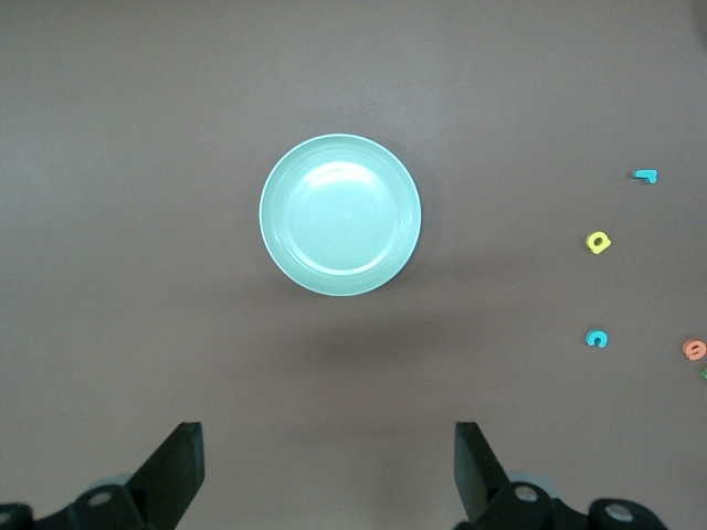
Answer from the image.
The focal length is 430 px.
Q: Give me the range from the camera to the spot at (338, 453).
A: 60.7 centimeters.
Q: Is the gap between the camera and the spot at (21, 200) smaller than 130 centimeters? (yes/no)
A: Yes.
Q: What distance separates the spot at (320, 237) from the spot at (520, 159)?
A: 26.6 centimeters.
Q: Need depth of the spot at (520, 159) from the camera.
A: 52.6 centimeters.
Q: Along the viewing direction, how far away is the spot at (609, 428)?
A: 58.8 centimeters.
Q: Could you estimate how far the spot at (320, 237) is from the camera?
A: 54.4 centimeters.
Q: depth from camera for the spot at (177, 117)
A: 53.0 centimeters.
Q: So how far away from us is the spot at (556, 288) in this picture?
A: 55.4 centimeters.
